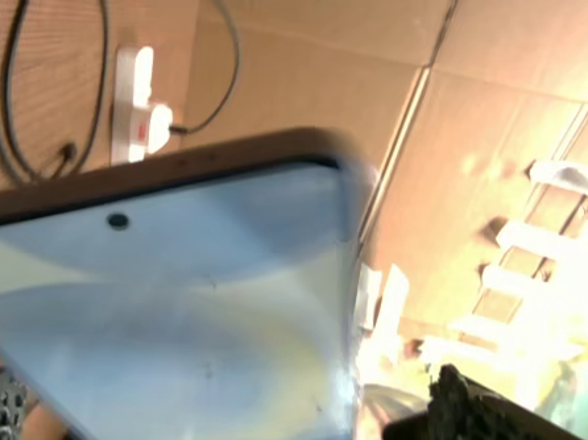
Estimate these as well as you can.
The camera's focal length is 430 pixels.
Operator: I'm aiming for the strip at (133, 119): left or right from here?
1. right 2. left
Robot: 2. left
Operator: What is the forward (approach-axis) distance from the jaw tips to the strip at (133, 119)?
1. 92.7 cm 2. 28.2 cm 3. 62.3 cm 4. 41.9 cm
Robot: 4. 41.9 cm
